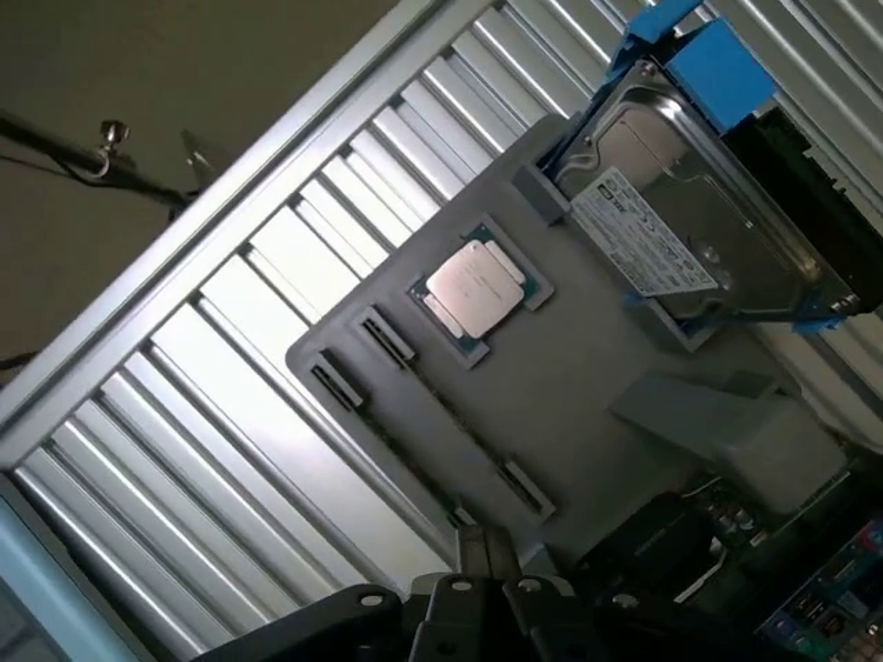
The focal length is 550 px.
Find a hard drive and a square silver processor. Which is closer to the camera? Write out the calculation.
Hard drive: at (700, 240), depth ~ 19.2 cm
Square silver processor: at (476, 290), depth ~ 28.8 cm
Depths: 19.2 < 28.8
Closer: hard drive
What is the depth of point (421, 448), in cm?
30.3
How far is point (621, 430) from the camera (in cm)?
30.3
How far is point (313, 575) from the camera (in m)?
0.316
